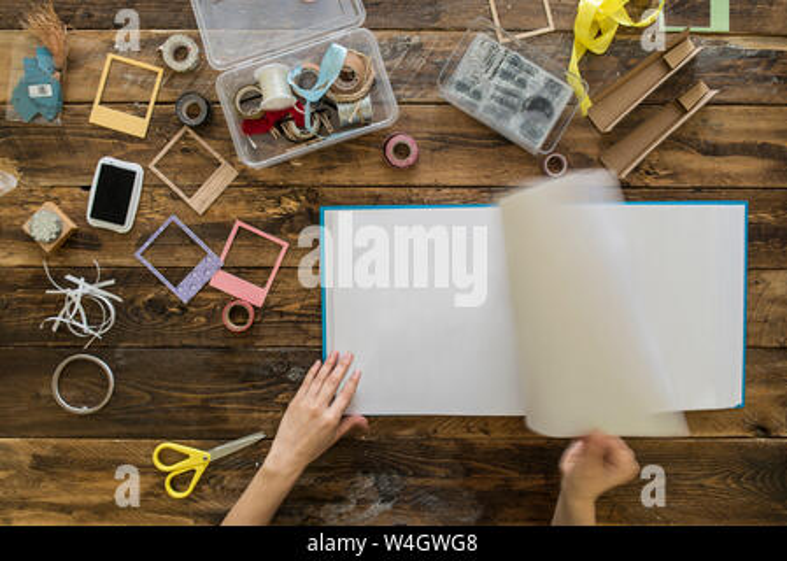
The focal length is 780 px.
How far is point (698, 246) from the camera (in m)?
1.038
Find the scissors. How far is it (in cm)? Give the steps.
Location: (195, 460)
Edge pixels: (160, 470), (263, 435)
Span in pixels = sqrt((263 - 160)^2 + (470 - 435)^2) = 109 px
True span: about 14.8 cm
Depth = focal length * true span / span in pixels = 780 * 14.8 / 109 = 105.9 cm
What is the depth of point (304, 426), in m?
1.032
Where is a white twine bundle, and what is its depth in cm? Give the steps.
Location: (77, 305)
Edge pixels: (44, 262), (107, 330)
Span in pixels = sqrt((107 - 44)^2 + (330 - 262)^2) = 93 px
True span: about 12.7 cm
Depth = focal length * true span / span in pixels = 780 * 12.7 / 93 = 106.5 cm
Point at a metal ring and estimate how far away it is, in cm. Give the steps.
Location: (81, 409)
Edge pixels: (65, 409), (100, 360)
Span in pixels = sqrt((100 - 65)^2 + (409 - 360)^2) = 60 px
True span: about 8.2 cm
Depth = focal length * true span / span in pixels = 780 * 8.2 / 60 = 106.6 cm
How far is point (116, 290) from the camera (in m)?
1.066
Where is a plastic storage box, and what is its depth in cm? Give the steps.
Location: (509, 88)
Edge pixels: (456, 48), (565, 128)
Span in pixels = sqrt((565 - 456)^2 + (128 - 48)^2) = 135 px
True span: about 18.1 cm
Depth = focal length * true span / span in pixels = 780 * 18.1 / 135 = 104.6 cm
